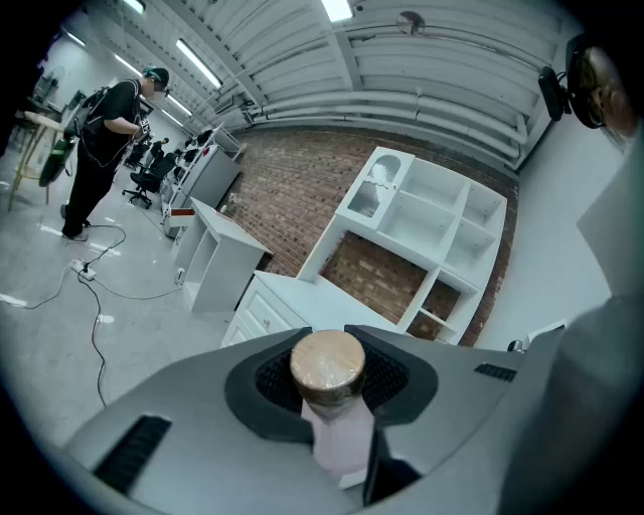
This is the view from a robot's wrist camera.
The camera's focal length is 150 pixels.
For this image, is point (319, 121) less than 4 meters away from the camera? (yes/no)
Yes.

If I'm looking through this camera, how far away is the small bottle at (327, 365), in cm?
7.0 centimeters.

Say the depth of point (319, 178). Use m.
1.508 meters.

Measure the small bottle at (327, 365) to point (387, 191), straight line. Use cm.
101.2 centimeters.

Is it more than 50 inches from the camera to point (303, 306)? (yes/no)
No.

